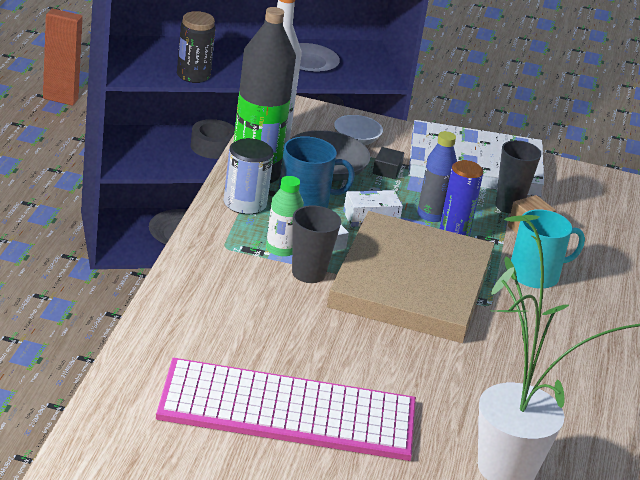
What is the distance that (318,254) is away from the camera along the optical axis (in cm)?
250.0

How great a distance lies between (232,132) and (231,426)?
186.3 centimetres

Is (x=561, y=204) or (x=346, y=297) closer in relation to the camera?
(x=346, y=297)

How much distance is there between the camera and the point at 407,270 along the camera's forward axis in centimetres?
254.2

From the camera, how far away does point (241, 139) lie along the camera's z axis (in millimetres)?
2666

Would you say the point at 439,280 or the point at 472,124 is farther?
the point at 472,124

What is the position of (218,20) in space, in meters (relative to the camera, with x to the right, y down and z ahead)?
(-0.251, -0.542, 3.938)

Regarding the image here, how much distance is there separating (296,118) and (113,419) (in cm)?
93.8

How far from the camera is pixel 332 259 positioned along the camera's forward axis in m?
2.601

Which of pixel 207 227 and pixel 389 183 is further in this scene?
pixel 389 183

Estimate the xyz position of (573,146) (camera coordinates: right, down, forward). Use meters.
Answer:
(0.764, -0.282, 4.808)

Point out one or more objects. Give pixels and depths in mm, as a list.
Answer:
- can (461, 197): 2641 mm
- bottle (283, 216): 2548 mm

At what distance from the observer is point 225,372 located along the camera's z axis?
7.528 ft

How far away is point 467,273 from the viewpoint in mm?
2557

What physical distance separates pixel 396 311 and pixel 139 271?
1628 millimetres

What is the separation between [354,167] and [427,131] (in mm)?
190

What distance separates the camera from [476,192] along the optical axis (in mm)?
2644

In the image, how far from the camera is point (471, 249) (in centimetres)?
261.7
